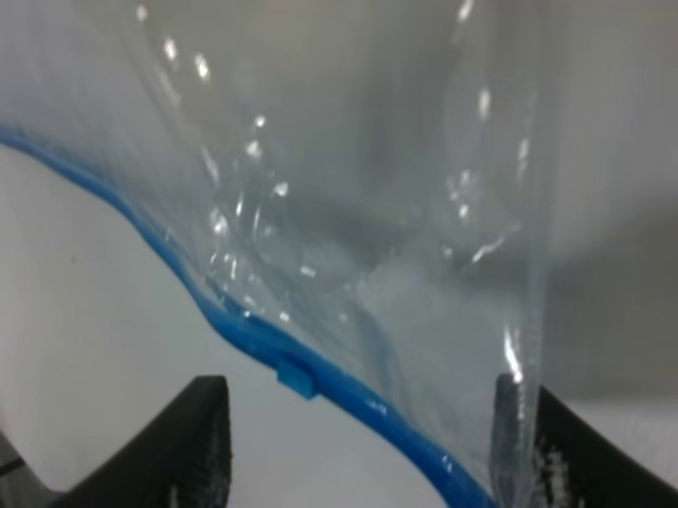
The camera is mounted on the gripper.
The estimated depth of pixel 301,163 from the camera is 6 inches.
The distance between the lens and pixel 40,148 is 11 inches.
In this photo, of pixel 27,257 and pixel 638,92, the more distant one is pixel 27,257.
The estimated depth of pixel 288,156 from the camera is 6 inches.
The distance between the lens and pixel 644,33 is 4 inches.
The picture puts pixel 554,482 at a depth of 3 inches.
